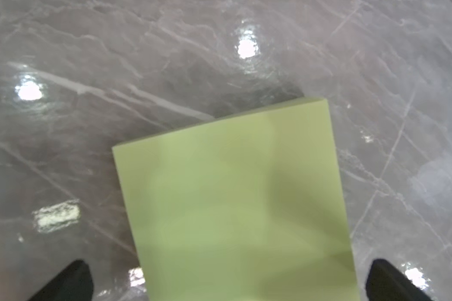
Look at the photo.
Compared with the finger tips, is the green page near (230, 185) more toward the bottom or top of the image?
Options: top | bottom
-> top
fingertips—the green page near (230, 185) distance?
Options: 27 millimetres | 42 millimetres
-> 27 millimetres
